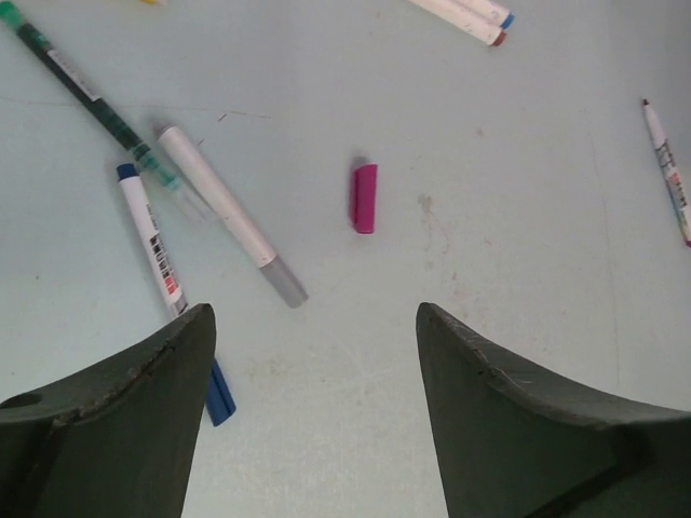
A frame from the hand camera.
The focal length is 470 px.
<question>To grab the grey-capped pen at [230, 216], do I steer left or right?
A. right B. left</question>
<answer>B</answer>
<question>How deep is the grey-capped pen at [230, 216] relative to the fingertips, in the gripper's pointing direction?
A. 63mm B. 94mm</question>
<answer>B</answer>
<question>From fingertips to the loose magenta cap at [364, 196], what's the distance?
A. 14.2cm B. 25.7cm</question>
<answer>A</answer>
